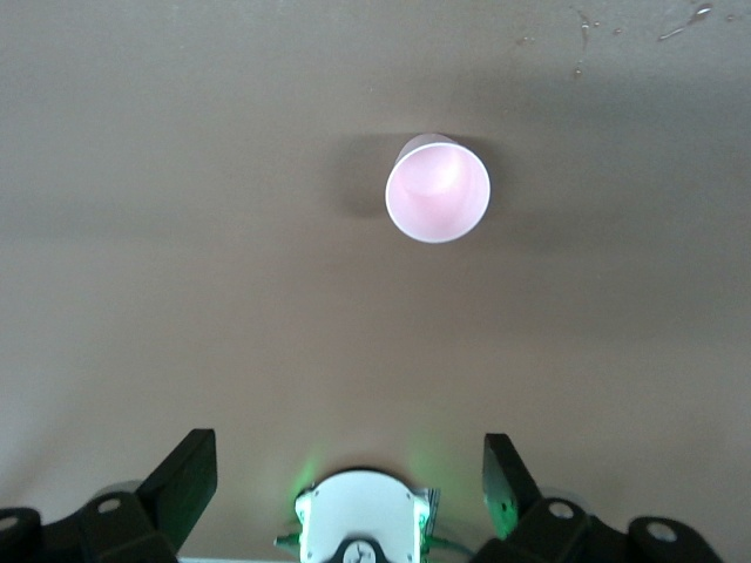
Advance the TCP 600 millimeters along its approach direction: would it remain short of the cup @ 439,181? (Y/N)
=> N
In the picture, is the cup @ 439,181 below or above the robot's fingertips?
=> above
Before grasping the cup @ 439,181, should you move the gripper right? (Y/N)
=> Y
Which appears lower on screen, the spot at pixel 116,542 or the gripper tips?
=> the spot at pixel 116,542
